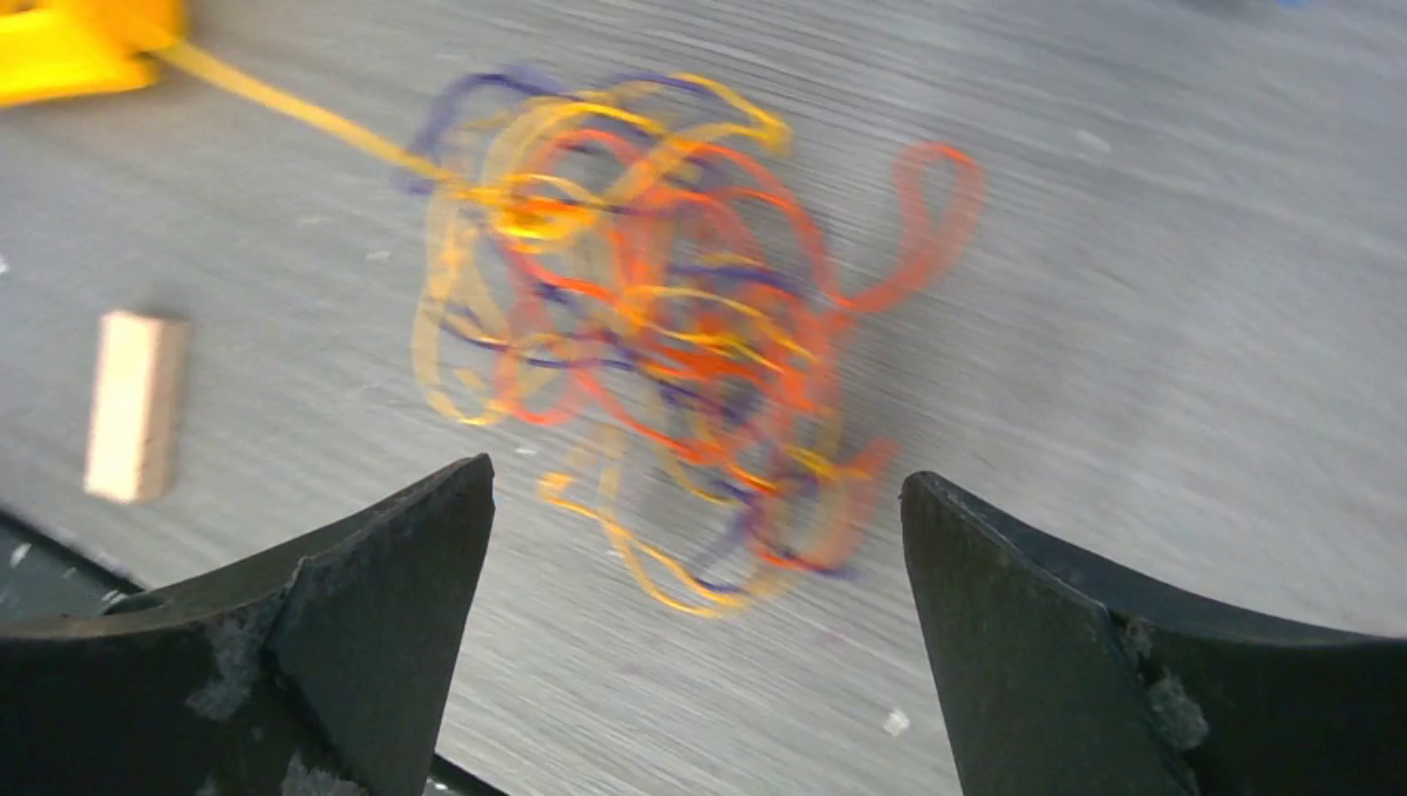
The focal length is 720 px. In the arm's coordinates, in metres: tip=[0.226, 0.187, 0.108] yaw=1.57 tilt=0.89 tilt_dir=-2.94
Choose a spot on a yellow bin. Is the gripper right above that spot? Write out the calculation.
Yellow bin: at (75, 42)
Spot straight below the gripper: (768, 446)
Offset right in the picture ≈ -0.237 m
Offset up in the picture ≈ 0.141 m
Picture right, in the arm's axes = (cos(yaw), sin(yaw)) = (cos(1.57), sin(1.57)) = (0.001, 1.000)
Picture up, in the arm's axes = (-sin(yaw), cos(yaw)) = (-1.000, 0.001)
Move = offset right · picture right + offset up · picture up = -0.237 · (0.001, 1.000) + 0.141 · (-1.000, 0.001) = (-0.141, -0.237) m
Goal = tip + move = (0.226, 0.187) + (-0.141, -0.237) = (0.085, -0.050) m
Distance to move = √((-0.141)² + (-0.237)²) = 0.276 m
Lined up (within 0.02 m)? 0.276 ≥ 0.02, so no
